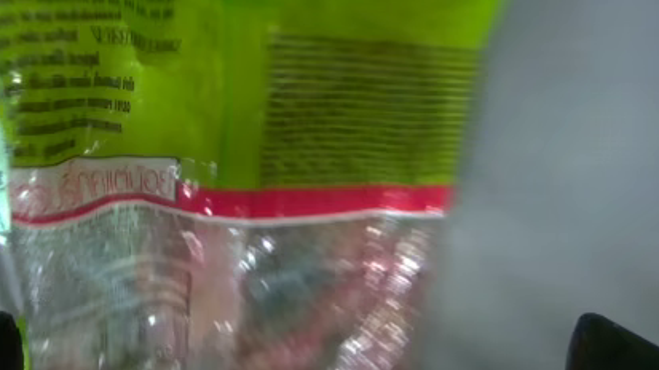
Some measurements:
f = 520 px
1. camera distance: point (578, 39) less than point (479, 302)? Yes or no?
yes
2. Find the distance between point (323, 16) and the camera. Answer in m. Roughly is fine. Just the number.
0.15
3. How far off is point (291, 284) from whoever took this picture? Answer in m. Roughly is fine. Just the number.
0.17
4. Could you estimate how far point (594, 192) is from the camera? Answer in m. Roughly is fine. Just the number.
0.17
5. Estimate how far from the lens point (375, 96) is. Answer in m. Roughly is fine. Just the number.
0.16
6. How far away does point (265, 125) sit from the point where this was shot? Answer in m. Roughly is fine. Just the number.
0.15
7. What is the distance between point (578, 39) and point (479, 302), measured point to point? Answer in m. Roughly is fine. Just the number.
0.09
